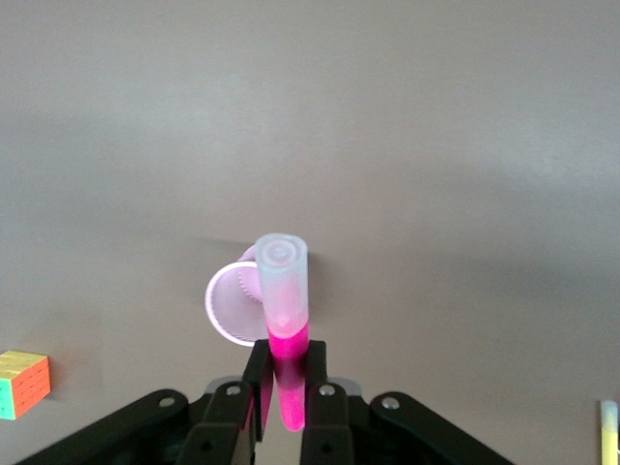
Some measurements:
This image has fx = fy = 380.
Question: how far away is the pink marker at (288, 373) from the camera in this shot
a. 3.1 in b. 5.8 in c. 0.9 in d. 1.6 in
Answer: b

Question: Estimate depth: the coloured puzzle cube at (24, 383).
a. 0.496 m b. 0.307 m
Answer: a

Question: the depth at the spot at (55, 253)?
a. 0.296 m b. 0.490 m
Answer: b

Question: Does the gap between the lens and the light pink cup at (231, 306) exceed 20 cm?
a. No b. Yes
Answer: b

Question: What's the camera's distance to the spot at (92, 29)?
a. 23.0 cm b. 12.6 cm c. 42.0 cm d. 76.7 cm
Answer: c

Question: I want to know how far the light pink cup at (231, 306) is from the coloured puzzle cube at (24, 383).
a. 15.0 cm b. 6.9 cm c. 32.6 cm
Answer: c

